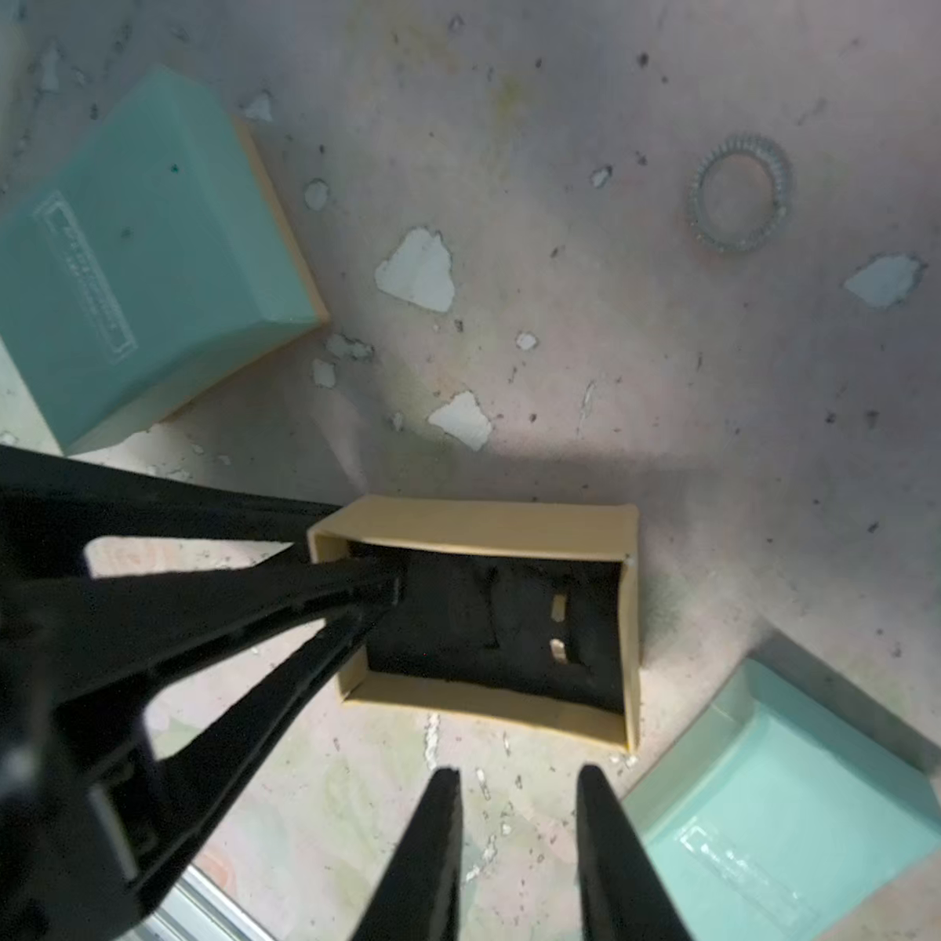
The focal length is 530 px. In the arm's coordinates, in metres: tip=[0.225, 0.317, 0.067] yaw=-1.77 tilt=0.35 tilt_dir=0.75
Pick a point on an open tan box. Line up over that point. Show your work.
Open tan box: pixel (478, 522)
Where the gripper would land: (558, 643)
Gap right in the image ≈ -0.020 m
Gap up in the image ≈ 0.031 m
Image right, in the arm's axes = (cos(yaw), sin(yaw)) = (cos(-1.77), sin(-1.77)) = (-0.198, -0.980)
Image up, in the arm's axes = (-sin(yaw), cos(yaw)) = (0.980, -0.198)
Move = gap right × image right + gap up × image up = -0.020 × (-0.198, -0.980) + 0.031 × (0.980, -0.198) = (0.034, 0.013) m
New position = tip + move = (0.225, 0.317) + (0.034, 0.013) = (0.259, 0.330) m
Distance to move = √(0.034² + 0.013²) = 0.036 m
Lined up to begin with (within 0.02 m)? 0.036 ≥ 0.02, so no
